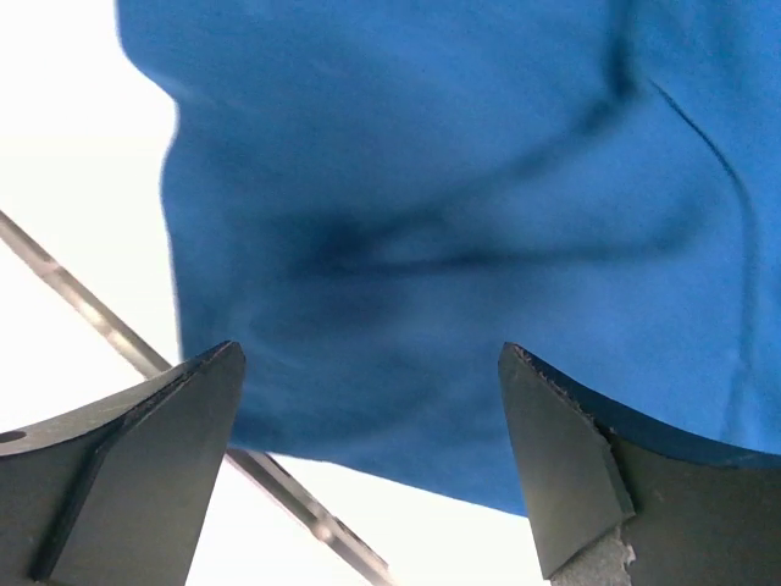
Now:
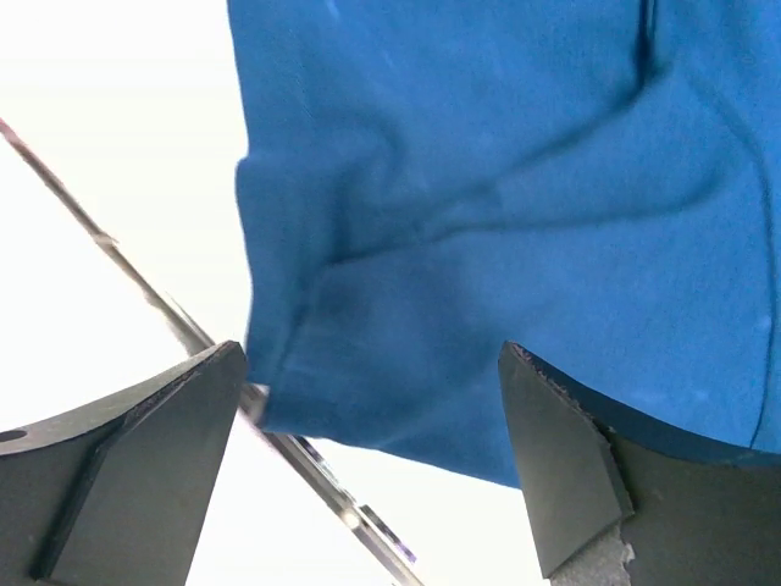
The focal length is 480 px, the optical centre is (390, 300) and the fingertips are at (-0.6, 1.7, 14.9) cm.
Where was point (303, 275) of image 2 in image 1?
[233, 292]
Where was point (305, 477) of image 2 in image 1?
[271, 493]
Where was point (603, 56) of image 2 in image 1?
[571, 64]
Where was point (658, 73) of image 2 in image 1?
[633, 90]
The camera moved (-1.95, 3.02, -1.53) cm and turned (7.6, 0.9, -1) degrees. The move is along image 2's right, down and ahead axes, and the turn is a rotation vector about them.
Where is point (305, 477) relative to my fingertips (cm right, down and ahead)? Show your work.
Match in image 1: (271, 493)
Lens distortion: small
With the camera's turn undone = (271, 493) rotated by (-7.6, -0.9, 1) degrees = (251, 570)
Disparity in y = 570 - 477 = 93 px
Pixels from centre = 570 - 300 = 270 px
Depth = (focal length * move down - pixels from centre * move ahead) / disparity = (480 * 3.02 - 270 * (-1.53)) / 93 = (1449.6 - (-413.1)) / 93 = 1862.7 / 93 = 20.0 cm
Right of the camera = (x - centre x) * depth / focal length = (305 - 390) * 20.0 / 480 = -3.5 cm
Down from the camera = (y - centre y) * depth / focal length = (477 - 300) * 20.0 / 480 = 7.4 cm
Offset = (right, down, depth) - fingertips = (-3.5, 7.4, 20.0) - (-0.6, 1.7, 14.9) = (-2.9, 5.7, 5.1) cm
Would closing now pinch that exact spot? no
